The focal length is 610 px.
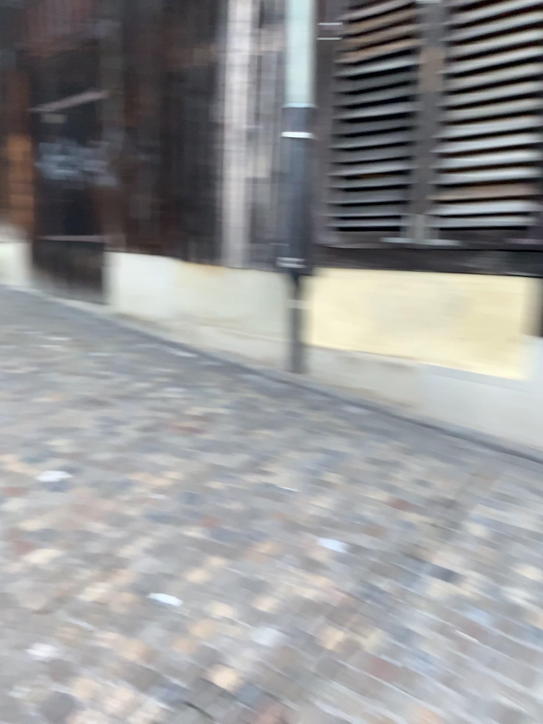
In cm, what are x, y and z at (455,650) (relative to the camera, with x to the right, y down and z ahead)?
(59, 94, 193)

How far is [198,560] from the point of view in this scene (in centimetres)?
230

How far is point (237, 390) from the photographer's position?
14.2 feet

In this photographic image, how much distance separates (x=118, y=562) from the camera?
88.0 inches

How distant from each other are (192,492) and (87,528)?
1.75ft

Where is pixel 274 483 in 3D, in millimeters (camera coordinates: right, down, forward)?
(19, 634, 2977)

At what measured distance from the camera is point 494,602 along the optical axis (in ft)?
7.15

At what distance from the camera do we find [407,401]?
4125 mm

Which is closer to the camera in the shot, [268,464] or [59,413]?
[268,464]

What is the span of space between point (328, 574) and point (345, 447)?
126 centimetres

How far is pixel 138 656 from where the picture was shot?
5.93ft

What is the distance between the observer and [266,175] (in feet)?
15.5

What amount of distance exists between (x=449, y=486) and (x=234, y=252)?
271cm

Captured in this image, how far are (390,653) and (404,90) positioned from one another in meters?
3.38

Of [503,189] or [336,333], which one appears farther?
[336,333]

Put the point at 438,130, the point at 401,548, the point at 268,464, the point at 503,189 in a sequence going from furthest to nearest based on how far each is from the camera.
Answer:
the point at 438,130, the point at 503,189, the point at 268,464, the point at 401,548

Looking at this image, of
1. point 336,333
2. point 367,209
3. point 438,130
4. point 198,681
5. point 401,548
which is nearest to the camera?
point 198,681

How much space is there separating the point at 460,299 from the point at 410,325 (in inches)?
15.8

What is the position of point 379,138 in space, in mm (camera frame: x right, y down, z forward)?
(725, -1439, 4066)

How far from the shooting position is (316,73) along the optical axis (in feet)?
14.1

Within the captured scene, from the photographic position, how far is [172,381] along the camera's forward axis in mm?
4391

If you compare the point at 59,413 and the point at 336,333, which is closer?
the point at 59,413

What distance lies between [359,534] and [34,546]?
129cm
